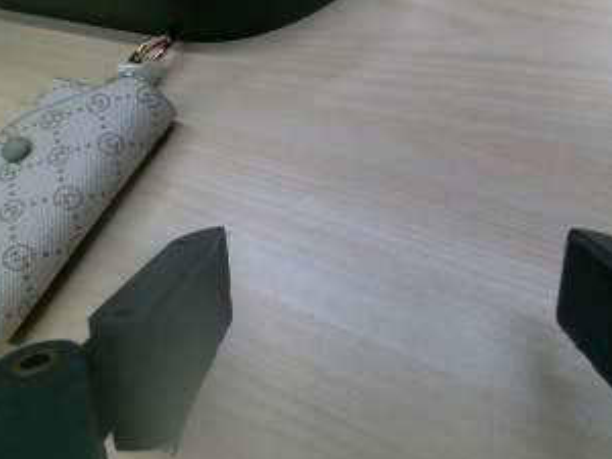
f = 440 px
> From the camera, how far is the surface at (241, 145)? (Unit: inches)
7.1 inches or so.
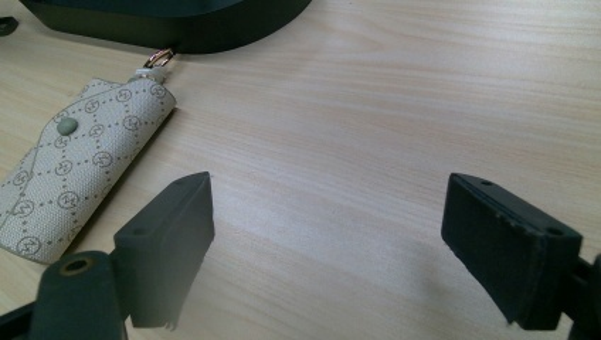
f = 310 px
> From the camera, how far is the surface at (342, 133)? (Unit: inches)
6.3 inches or so.
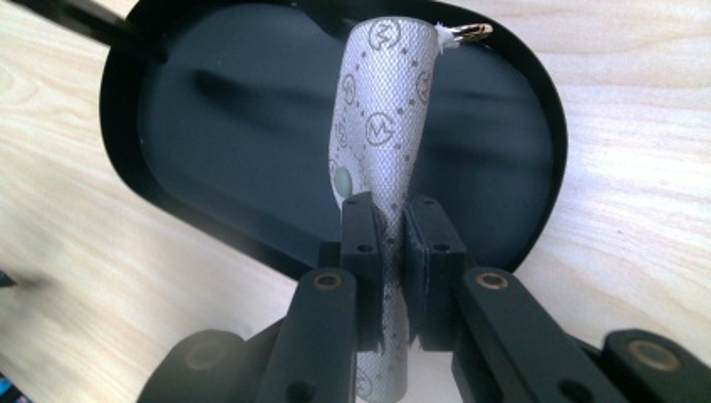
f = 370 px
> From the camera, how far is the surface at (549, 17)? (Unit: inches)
6.9 inches or so.
